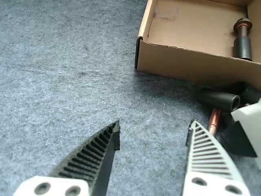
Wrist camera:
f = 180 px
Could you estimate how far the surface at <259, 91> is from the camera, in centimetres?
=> 18.5 cm
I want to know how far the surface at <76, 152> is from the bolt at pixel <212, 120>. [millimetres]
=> 137 mm
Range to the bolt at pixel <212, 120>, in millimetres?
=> 179 mm
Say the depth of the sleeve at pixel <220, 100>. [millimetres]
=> 176 mm
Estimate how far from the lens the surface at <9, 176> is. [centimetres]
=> 15.8 cm
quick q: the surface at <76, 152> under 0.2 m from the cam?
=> Yes
